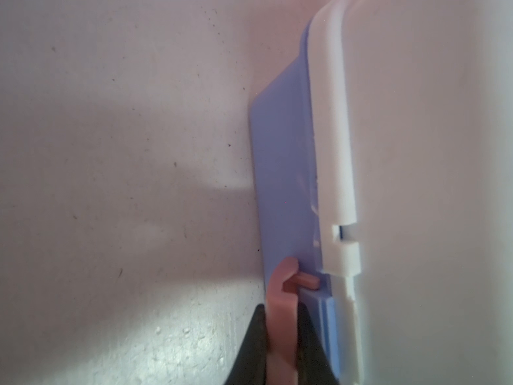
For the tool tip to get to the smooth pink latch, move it 3mm to the right, 15mm up and 3mm back.
